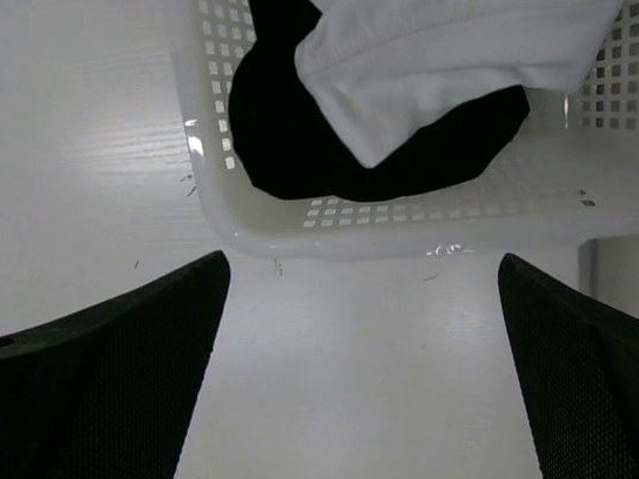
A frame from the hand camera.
If the gripper were to line up with the white garment seen at (464,6), would it shift left or right? right
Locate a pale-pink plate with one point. pale-pink plate not visible
Find a black garment and give the pixel. (288,135)
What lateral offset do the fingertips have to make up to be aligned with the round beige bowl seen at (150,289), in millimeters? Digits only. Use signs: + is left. not in this picture
